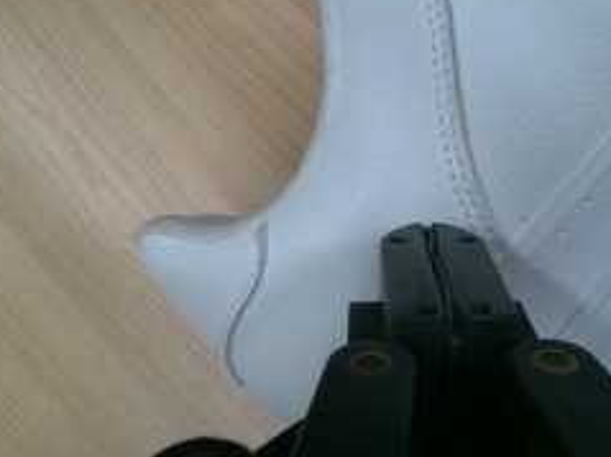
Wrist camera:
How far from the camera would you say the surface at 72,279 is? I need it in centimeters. 21.3 cm
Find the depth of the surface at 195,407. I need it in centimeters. 20.1 cm
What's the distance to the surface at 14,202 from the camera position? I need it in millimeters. 219 mm
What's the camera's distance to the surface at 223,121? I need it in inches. 8.0 in
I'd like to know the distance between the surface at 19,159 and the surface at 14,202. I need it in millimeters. 16 mm
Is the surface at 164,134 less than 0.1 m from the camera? no
